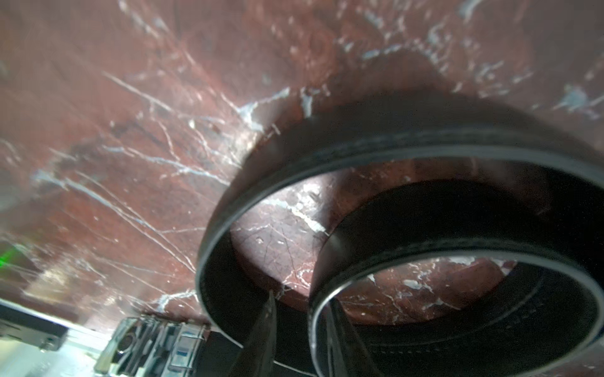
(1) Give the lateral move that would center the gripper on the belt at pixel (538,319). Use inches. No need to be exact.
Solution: 5in right
